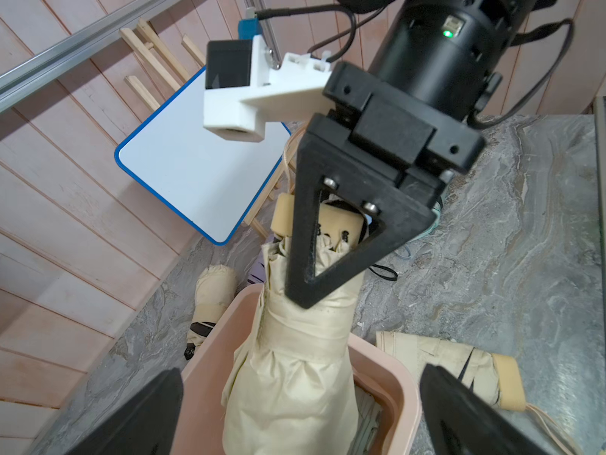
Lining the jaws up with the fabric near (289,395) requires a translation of 6 mm left and 39 mm down.
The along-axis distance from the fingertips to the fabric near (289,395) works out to 18 mm.
